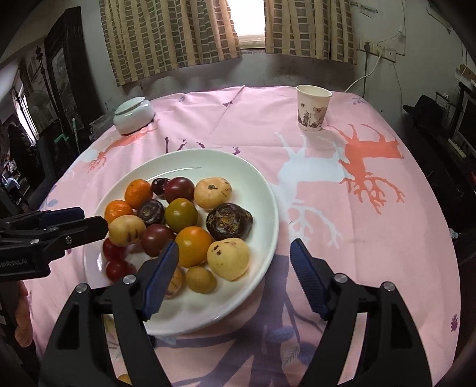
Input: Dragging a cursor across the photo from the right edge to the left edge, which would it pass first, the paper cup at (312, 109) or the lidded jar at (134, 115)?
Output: The paper cup
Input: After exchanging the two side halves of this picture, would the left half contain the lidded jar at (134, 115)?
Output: No
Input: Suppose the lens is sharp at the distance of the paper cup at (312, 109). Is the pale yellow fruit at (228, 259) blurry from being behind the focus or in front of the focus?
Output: In front of the focus
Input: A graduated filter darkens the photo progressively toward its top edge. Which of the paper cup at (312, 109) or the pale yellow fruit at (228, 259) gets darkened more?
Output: The paper cup
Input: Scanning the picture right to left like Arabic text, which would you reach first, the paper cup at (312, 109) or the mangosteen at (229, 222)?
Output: The paper cup
